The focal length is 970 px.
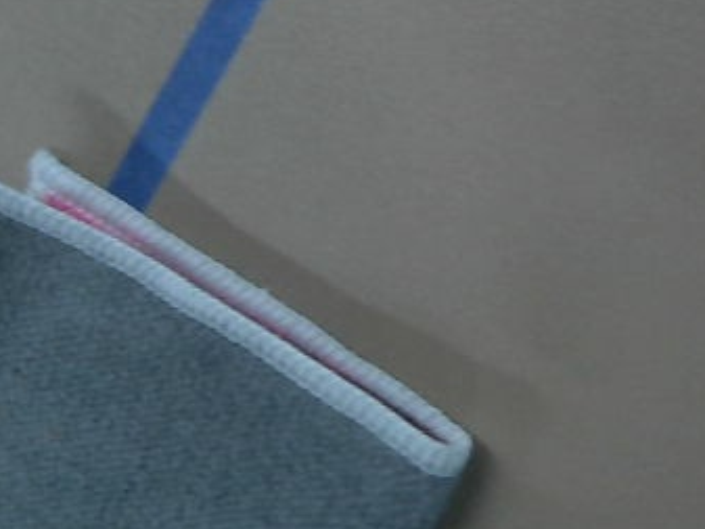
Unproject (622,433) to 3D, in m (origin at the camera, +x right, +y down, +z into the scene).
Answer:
(0.051, 0.032, 0.181)

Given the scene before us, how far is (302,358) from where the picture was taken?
19.4cm

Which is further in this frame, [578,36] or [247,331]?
[247,331]

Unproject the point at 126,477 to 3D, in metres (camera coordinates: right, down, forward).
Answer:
(-0.047, 0.044, 0.212)

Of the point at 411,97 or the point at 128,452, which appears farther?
the point at 128,452

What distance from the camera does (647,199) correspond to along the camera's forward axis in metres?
0.170

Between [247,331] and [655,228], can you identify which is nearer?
[655,228]

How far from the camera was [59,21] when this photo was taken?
0.677 ft

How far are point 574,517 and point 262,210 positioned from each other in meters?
0.086

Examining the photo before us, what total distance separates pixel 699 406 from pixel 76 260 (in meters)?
0.126

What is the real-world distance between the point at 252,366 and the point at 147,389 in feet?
0.081

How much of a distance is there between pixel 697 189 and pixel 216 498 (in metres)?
0.114

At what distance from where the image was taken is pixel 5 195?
20.4 cm

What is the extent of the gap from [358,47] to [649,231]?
65mm

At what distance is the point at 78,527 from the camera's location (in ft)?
0.717

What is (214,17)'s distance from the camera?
0.634 feet

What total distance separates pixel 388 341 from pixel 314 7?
0.068m

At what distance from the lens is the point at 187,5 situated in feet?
0.639

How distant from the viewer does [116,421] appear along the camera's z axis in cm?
21.1

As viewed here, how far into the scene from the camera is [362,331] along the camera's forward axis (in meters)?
0.196

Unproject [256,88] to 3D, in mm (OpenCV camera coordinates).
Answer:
(-19, -35, 193)
